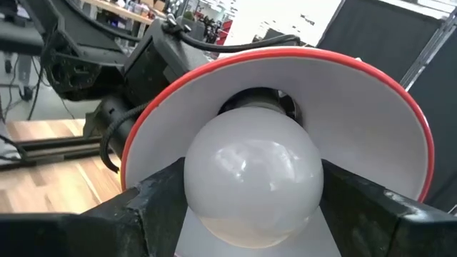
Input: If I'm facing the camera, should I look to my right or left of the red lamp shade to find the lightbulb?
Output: right
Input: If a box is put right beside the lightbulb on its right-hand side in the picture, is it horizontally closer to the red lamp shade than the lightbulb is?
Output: yes
